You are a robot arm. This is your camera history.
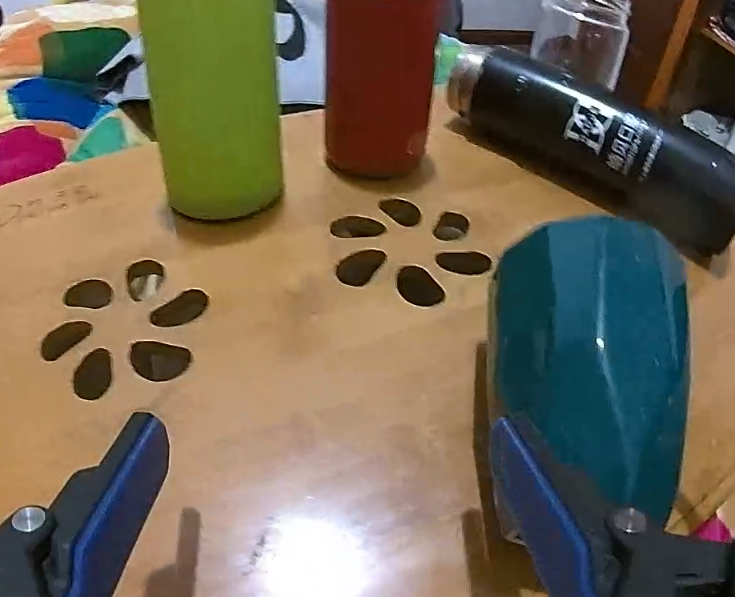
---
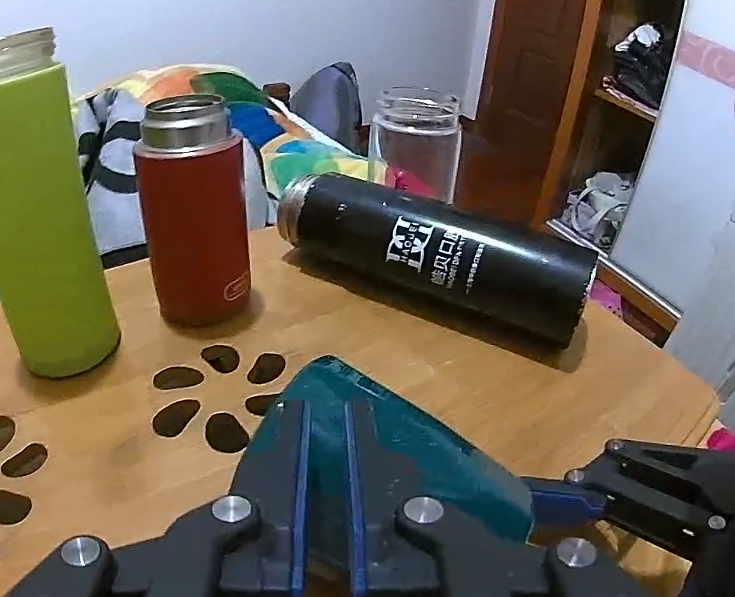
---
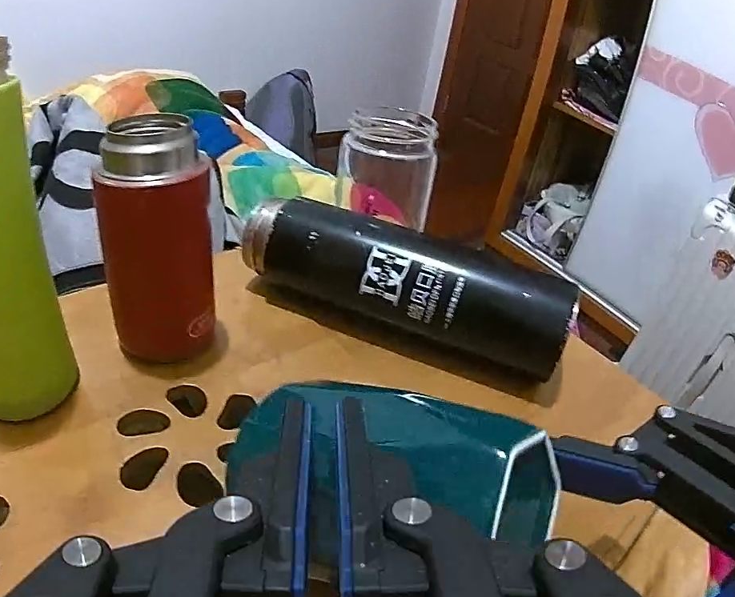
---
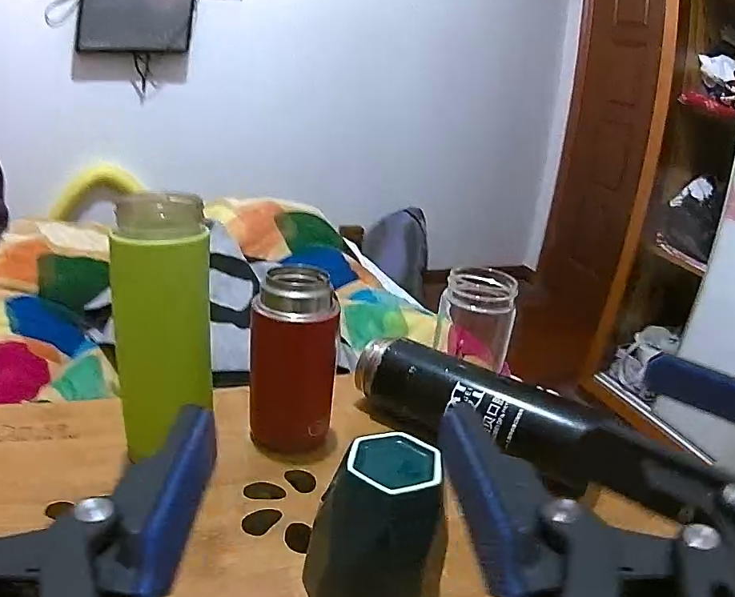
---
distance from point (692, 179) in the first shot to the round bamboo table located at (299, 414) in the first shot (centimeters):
24.7
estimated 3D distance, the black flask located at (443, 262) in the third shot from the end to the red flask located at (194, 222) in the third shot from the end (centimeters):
14.1
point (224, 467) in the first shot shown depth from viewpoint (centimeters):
15.3
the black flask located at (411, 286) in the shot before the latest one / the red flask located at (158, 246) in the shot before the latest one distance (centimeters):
13.7
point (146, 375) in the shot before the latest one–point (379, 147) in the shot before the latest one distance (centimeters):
20.3
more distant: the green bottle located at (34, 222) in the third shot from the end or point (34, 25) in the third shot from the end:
point (34, 25) in the third shot from the end
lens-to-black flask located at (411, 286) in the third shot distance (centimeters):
27.5
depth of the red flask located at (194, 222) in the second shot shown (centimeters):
24.4
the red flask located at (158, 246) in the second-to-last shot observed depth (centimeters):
21.8
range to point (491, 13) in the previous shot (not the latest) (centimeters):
209.1
